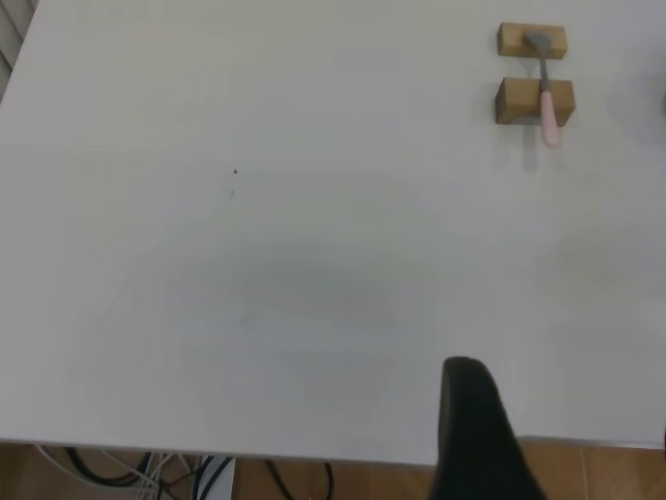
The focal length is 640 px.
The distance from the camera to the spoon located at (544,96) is 55.0 cm.
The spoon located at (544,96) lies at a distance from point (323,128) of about 19.3 cm.
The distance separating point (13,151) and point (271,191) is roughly 22.4 cm.
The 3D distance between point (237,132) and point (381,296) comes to 19.8 cm.
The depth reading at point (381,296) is 50.3 cm.
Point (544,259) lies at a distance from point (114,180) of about 36.3 cm.
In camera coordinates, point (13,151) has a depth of 55.1 cm.
